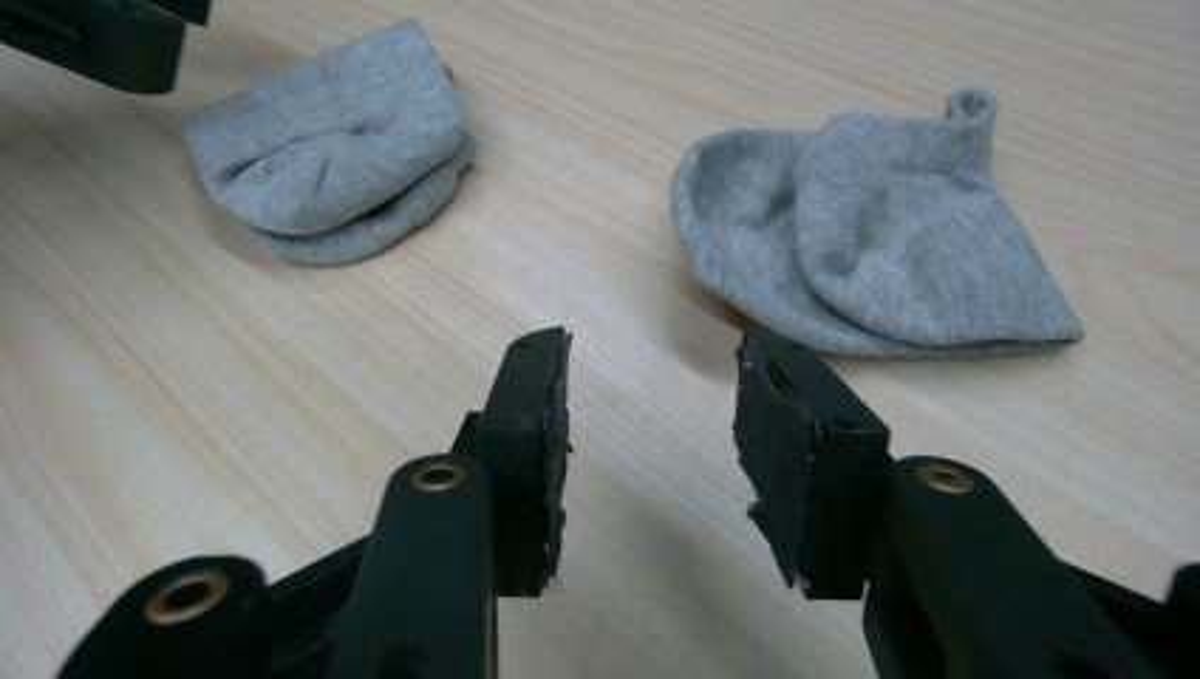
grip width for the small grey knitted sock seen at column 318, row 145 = 6.9 centimeters
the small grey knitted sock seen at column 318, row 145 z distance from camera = 17.3 centimeters
